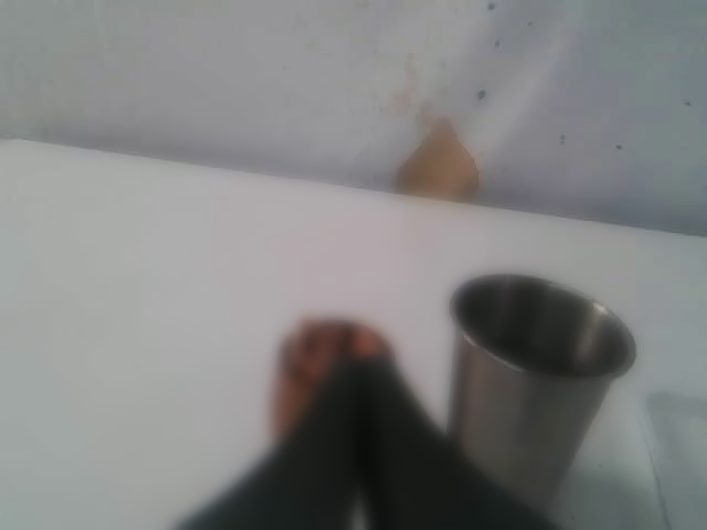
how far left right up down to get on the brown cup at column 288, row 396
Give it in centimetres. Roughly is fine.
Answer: 4 centimeters left, 11 centimeters down
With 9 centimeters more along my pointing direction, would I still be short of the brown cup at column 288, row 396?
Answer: Yes
